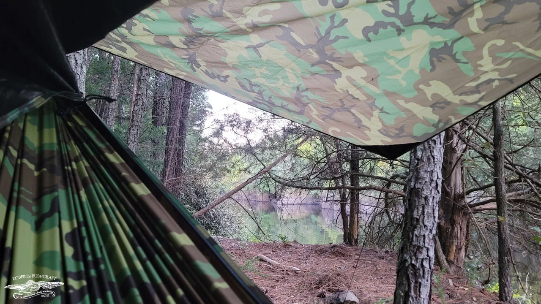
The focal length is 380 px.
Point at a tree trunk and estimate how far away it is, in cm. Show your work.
Position in the image: (502, 207)
Endpoints: (495, 102), (507, 302)
Span in the image = sqrt((507 - 495)**2 + (302 - 102)**2) = 200 px
True span ~ 193.4 cm
Depth = focal length * true span / span in the image = 380 * 193.4 / 200 = 367.5 cm
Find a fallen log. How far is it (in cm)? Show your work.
Position in the image: (276, 263)
Endpoints: (257, 256), (299, 270)
Span in the image = sqrt((299 - 257)**2 + (270 - 256)**2) = 44 px
True span ~ 57.4 cm
Depth = focal length * true span / span in the image = 380 * 57.4 / 44 = 495.7 cm
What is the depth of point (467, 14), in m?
1.63
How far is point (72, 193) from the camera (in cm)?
164.9
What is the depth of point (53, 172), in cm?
165.5
